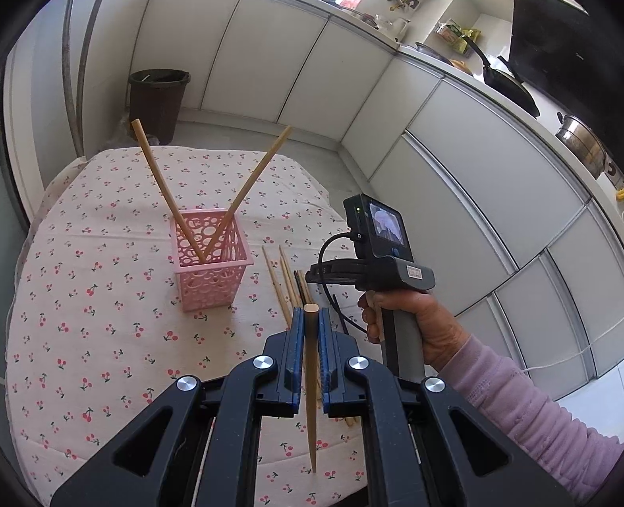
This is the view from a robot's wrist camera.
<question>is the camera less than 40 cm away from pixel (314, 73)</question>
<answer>no</answer>
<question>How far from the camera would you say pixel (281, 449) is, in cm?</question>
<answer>20.7 cm</answer>
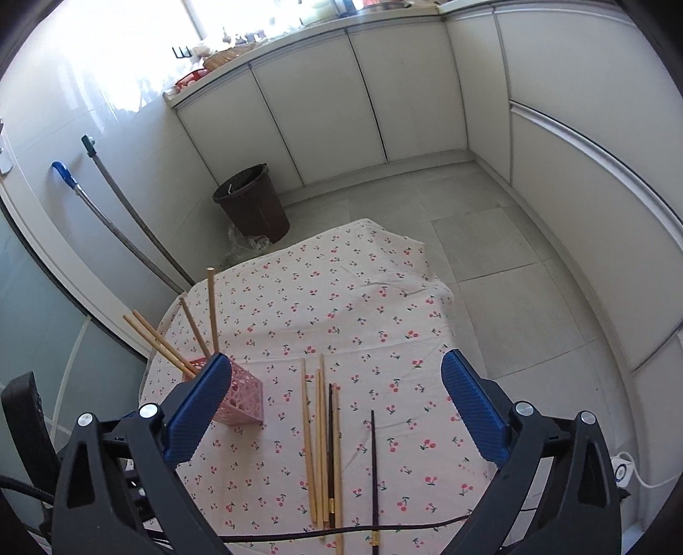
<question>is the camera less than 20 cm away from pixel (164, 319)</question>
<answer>no</answer>
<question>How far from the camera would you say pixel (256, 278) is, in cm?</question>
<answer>53.5 cm</answer>
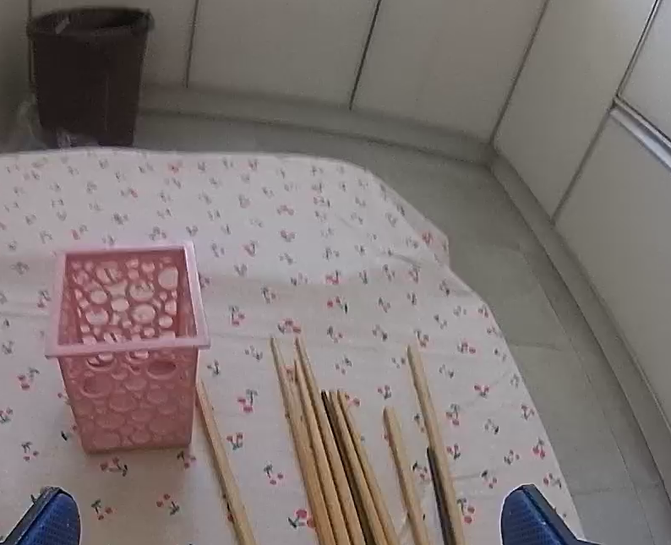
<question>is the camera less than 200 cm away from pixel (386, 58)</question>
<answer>yes</answer>
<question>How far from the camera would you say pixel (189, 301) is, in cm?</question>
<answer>25.7 cm</answer>
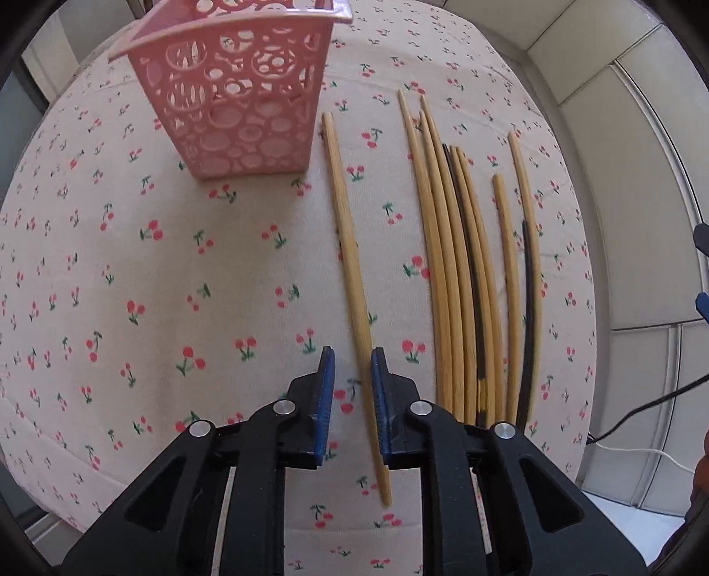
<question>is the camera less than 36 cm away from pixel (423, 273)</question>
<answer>yes</answer>
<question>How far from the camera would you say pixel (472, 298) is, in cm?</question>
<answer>15.3 cm</answer>
